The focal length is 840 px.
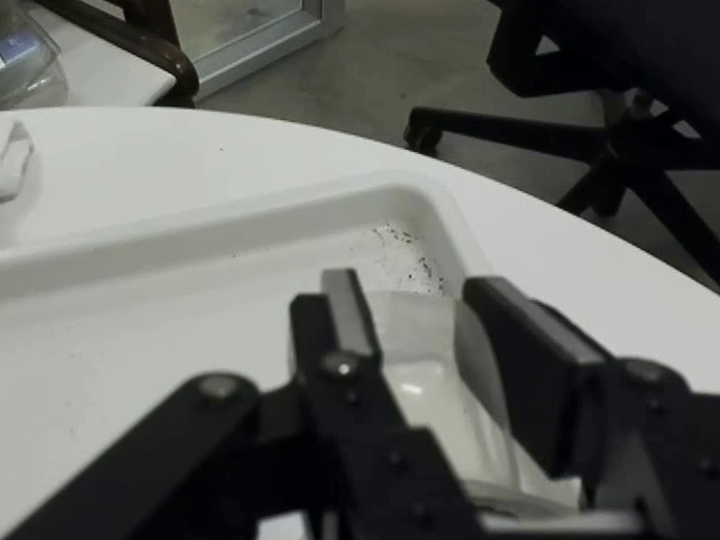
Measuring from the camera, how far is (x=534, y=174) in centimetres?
162.5

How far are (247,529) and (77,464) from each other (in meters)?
0.276

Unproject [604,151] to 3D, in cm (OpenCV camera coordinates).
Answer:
(37.1, -18.4, 133.4)

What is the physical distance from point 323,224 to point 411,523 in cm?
35.6

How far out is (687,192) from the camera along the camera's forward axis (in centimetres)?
159.1

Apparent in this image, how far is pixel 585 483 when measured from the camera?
0.124 metres

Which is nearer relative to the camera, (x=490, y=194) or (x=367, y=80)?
(x=490, y=194)

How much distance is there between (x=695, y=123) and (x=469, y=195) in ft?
2.082

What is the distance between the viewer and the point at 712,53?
997 millimetres

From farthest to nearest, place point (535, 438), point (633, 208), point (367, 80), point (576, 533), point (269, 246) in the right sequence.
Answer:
point (367, 80) > point (633, 208) > point (269, 246) > point (535, 438) > point (576, 533)

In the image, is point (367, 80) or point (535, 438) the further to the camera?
point (367, 80)

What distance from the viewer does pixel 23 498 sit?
0.358m

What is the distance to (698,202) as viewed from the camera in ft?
5.156

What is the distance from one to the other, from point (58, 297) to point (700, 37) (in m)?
0.859

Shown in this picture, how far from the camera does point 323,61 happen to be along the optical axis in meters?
1.876

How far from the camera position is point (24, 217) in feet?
1.556

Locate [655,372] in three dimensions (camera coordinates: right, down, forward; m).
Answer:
(0.043, 0.015, 0.130)

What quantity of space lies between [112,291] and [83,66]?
51.2 cm

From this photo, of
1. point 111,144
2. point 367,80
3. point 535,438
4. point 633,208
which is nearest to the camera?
point 535,438

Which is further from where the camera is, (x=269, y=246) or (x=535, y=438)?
(x=269, y=246)

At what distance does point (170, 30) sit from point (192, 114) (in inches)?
15.15

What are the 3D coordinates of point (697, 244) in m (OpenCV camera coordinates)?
(0.512, -0.041, 1.354)

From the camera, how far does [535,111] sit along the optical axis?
173.7 centimetres
